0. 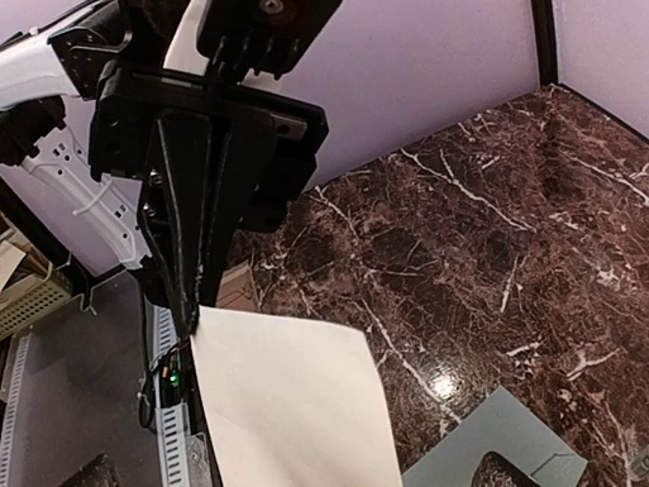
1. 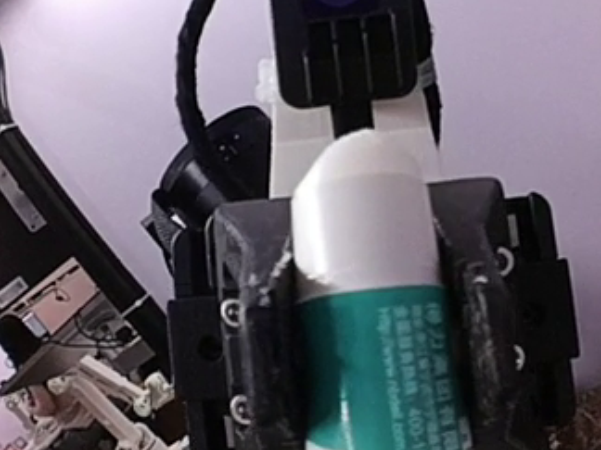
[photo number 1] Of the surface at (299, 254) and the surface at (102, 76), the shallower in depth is the surface at (299, 254).
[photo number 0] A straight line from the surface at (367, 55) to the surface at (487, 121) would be 238mm long.
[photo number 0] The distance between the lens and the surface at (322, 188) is 730mm.
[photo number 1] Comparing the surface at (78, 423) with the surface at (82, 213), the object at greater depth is the surface at (78, 423).
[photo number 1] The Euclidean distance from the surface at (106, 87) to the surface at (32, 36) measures 115mm.
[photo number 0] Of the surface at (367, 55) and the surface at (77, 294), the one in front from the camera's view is the surface at (367, 55).
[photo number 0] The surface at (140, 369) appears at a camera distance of 578mm.
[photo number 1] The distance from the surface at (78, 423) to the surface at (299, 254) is 3389mm.
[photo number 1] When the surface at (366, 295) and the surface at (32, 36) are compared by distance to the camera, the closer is the surface at (366, 295).
